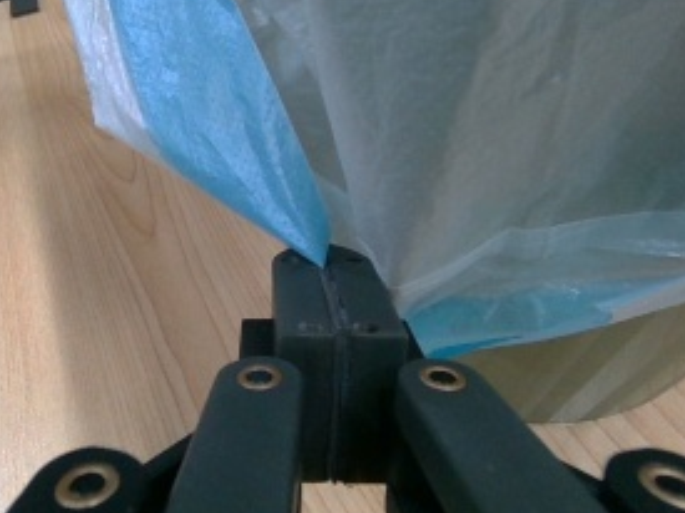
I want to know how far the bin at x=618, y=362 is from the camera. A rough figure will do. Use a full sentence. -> The bin at x=618, y=362 appears at a camera distance of 15 cm.
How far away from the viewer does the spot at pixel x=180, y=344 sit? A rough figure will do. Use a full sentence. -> The z-distance from the camera to the spot at pixel x=180, y=344 is 19 cm.
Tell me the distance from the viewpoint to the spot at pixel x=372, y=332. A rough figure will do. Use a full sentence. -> From the lens, the spot at pixel x=372, y=332 is about 8 cm away.
